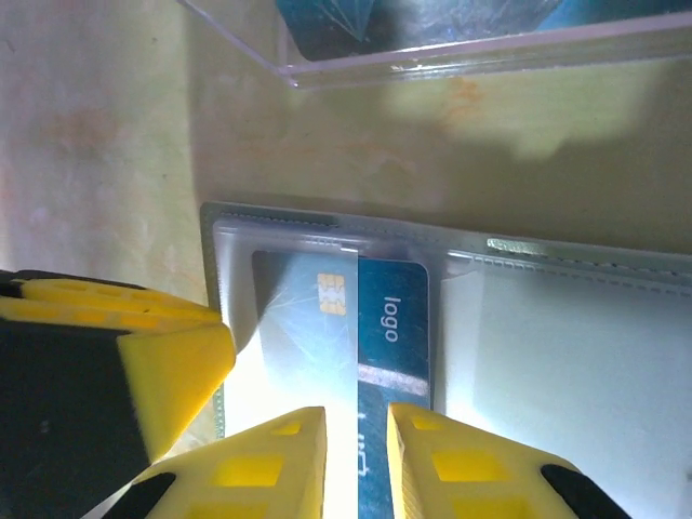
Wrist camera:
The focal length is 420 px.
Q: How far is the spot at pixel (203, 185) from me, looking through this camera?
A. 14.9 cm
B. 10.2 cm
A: A
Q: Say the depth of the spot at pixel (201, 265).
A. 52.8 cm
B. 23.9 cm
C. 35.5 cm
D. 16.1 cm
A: D
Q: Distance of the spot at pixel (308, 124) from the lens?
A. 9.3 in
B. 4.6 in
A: B
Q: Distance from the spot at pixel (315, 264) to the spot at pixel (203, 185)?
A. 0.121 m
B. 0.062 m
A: B
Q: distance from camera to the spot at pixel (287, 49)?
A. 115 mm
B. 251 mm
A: A
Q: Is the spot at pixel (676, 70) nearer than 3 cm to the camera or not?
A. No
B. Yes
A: A
